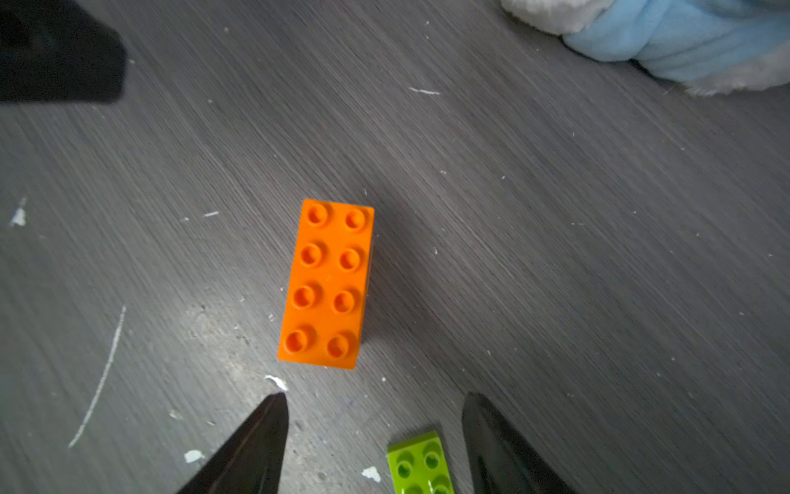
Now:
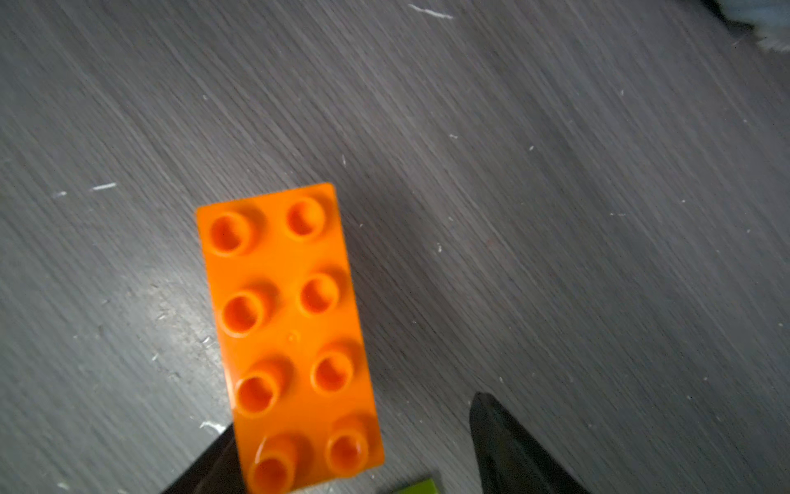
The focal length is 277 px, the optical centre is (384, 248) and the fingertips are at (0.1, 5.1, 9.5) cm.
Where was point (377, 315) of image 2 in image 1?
[390, 299]
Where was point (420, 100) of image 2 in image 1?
[418, 149]
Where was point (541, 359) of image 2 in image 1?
[521, 337]
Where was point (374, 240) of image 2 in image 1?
[387, 246]
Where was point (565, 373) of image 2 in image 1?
[543, 350]
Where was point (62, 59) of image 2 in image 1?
[191, 137]
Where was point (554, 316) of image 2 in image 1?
[530, 303]
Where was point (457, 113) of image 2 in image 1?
[445, 156]
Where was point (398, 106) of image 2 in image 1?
[403, 154]
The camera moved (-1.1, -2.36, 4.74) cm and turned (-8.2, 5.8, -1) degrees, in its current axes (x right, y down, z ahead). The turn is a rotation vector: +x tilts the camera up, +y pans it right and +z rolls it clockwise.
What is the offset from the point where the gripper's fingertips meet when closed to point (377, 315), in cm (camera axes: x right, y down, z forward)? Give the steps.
Same point in image 1: (390, 299)
Lens distortion: small
Without the rotation = (390, 299) rotated by (8.2, -5.8, 1) degrees = (361, 259)
Parallax in y = 259 - 315 = -56 px
Pixels from centre = 259 - 248 = 11 px
Depth = (focal length × move down - pixels from centre × move ahead) / parallax = (277 × (-2.36) - 11 × 4.74) / (-56) = (-653.72 - 52.14) / (-56) = -705.86 / (-56) = 12.6 cm
Right of the camera ≈ -0.3 cm
Down from the camera ≈ 2.8 cm
Offset = (right, down, depth) - fingertips = (-0.3, 2.8, 12.6) - (0.1, 5.1, 9.5) = (-0.4, -2.3, 3.1) cm
If I closed now, would that point be between the fingertips? no
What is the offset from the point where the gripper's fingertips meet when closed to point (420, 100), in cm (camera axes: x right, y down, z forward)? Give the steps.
Same point in image 1: (418, 149)
Lens distortion: small
Without the rotation = (418, 149) rotated by (8.2, -5.8, 1) degrees = (393, 103)
Parallax in x = 393 - 420 = -27 px
Pixels from centre = 393 - 384 = 9 px
Depth = (focal length × move right - pixels from centre × move ahead) / parallax = (277 × (-1.1) - 9 × 4.74) / (-27) = (-304.7 - 42.66) / (-27) = -347.36 / (-27) = 12.9 cm
Right of the camera ≈ 1.7 cm
Down from the camera ≈ -6.4 cm
Offset = (right, down, depth) - fingertips = (1.7, -6.4, 12.9) - (0.1, 5.1, 9.5) = (1.6, -11.5, 3.4) cm
If I closed now, would that point be between the fingertips? no
